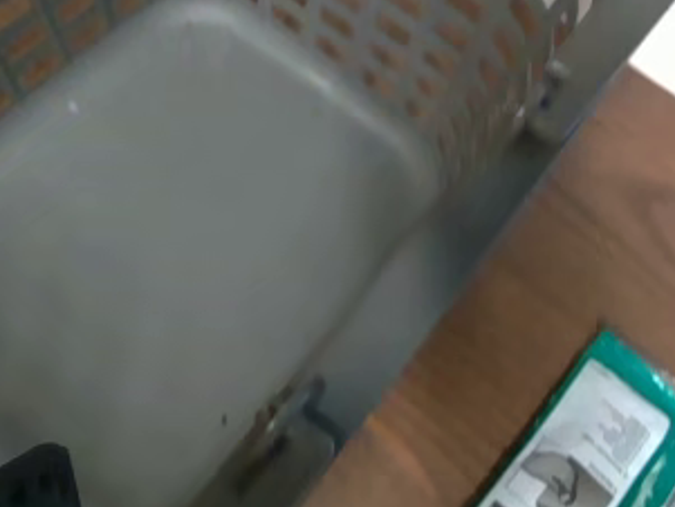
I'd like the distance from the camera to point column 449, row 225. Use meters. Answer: Around 0.191 m.
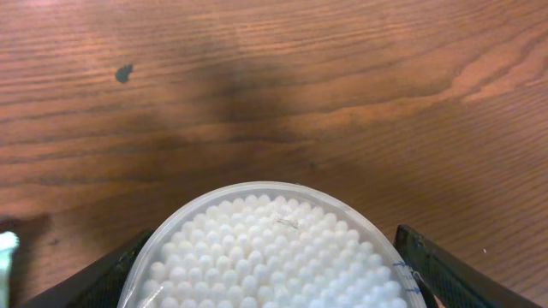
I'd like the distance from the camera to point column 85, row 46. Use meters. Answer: Around 0.194 m.
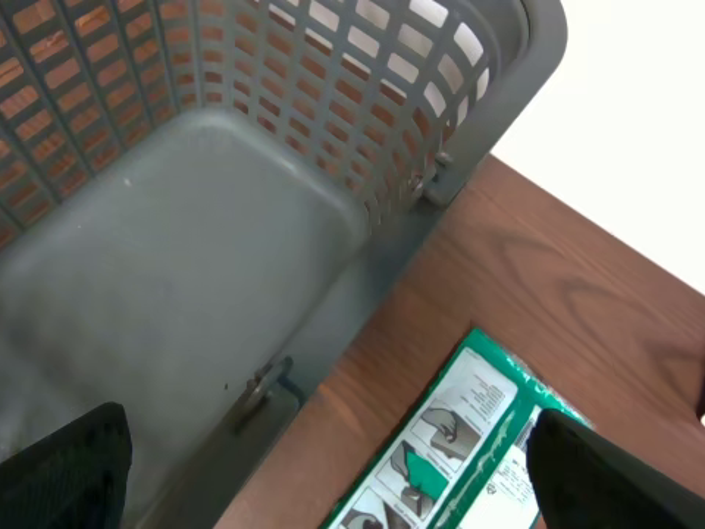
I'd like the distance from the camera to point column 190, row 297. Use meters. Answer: Around 0.424 m.
